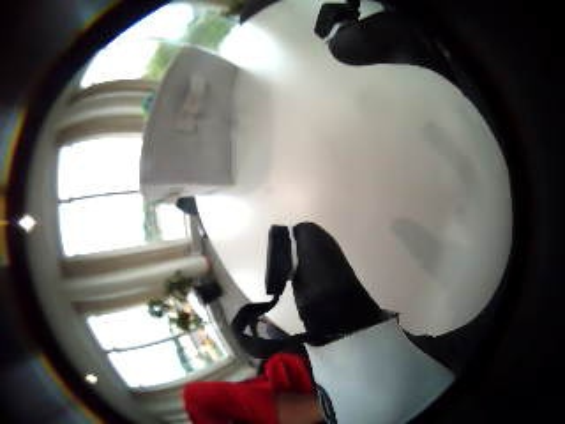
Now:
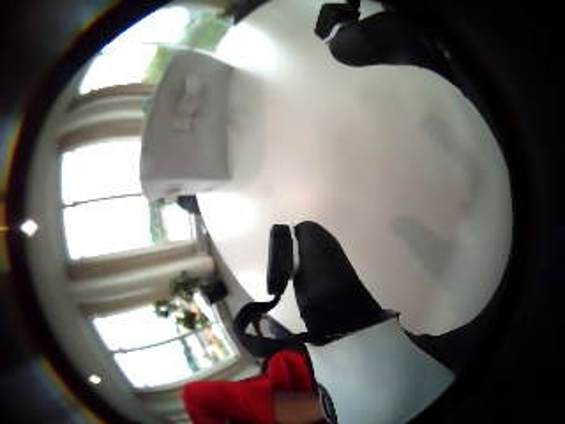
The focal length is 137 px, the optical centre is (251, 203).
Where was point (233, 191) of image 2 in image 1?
[233, 192]
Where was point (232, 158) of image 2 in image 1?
[234, 160]
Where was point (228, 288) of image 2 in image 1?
[223, 289]
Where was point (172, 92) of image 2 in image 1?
[175, 91]
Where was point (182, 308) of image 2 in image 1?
[176, 308]
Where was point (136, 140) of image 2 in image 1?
[137, 137]
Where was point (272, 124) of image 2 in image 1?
[278, 129]
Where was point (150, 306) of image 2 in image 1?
[144, 306]
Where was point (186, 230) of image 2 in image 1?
[181, 230]
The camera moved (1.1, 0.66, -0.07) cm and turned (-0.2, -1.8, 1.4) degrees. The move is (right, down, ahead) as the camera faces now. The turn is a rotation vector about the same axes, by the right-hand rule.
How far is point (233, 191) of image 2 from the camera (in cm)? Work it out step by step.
Match in image 1: (233, 192)
Lens distortion: small
Without the rotation = (233, 192) rotated by (0.2, 1.8, -1.4) degrees = (237, 192)
Disparity in x = 237 - 233 = 4 px, too small to triangulate
Depth ≈ 28.4 cm
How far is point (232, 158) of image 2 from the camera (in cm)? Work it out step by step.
Match in image 1: (234, 160)
Lens distortion: small
Without the rotation = (234, 160) rotated by (0.2, 1.8, -1.4) degrees = (237, 160)
Disparity in x = 237 - 232 = 5 px, too small to triangulate
Depth ≈ 27.8 cm
